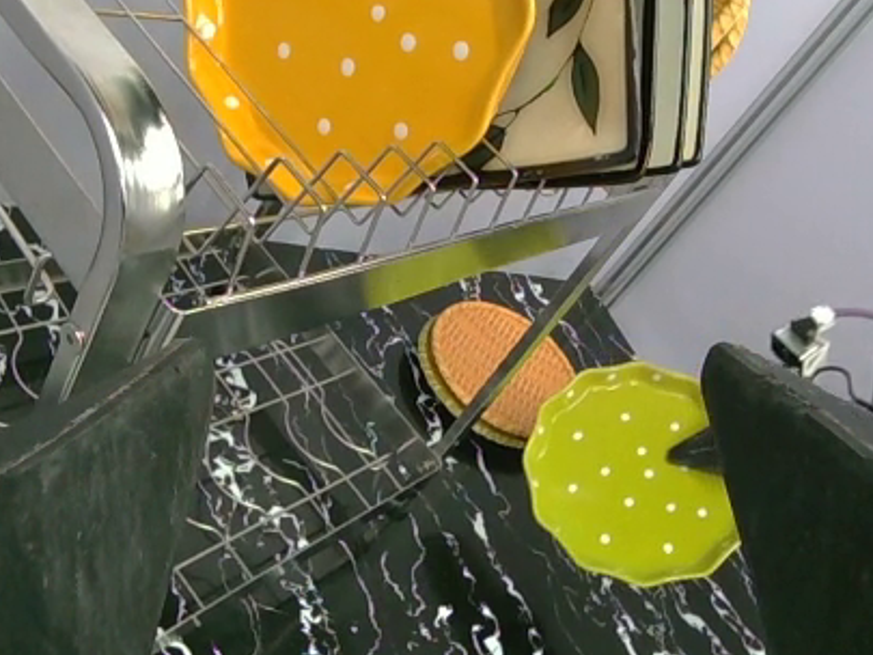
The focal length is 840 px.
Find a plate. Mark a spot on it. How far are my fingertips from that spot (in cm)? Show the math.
Where the fingertips would meet: at (464, 364), depth ≈ 14.9 cm
Plate: at (636, 518), depth ≈ 69.4 cm
Ahead = object depth − fingertip depth = 69.4 − 14.9 = 54.5 cm
Right of the fingertips ≈ 13.6 cm
Down from the fingertips ≈ 19.8 cm
Total distance = √(ahead² + right² + down²) = √(54.5² + 13.6² + 19.8²) = 59.6 cm
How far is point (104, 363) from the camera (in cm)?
23.6
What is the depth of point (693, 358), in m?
1.083
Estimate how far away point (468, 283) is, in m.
1.019
